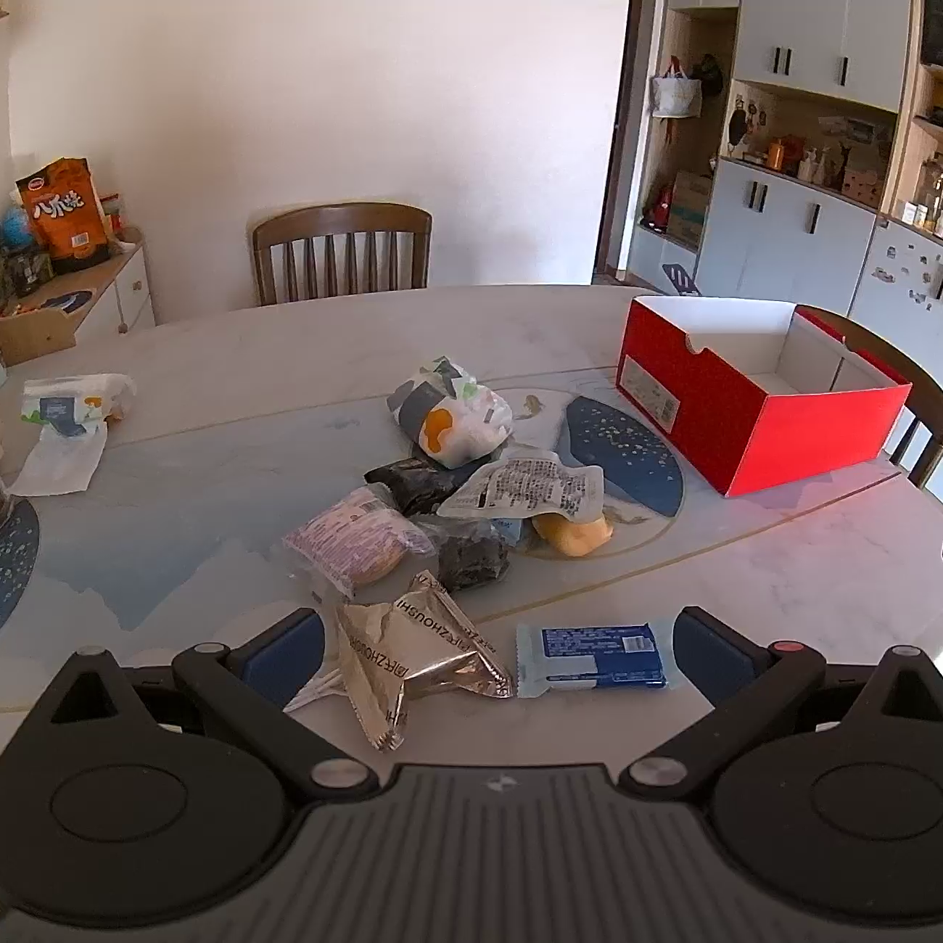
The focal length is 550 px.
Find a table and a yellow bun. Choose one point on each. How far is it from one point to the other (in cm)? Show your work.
Table: pixel (830, 551), depth ~ 40.3 cm
Yellow bun: pixel (572, 537), depth ~ 35.9 cm
Difference in the image plane ~ 23.7 cm
Depth difference = 40.3 - 35.9 = 4.4 cm
Total distance = sqrt(difference in the image plane**2 + depth difference**2) = sqrt(23.7**2 + 4.4**2) = 24.1 cm
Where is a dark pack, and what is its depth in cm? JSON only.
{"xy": [469, 558], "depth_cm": 34.0}
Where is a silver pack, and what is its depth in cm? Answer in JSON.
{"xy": [418, 654], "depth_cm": 26.7}
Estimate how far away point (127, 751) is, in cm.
5.3
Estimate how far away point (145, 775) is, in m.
0.050
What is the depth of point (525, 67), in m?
1.041
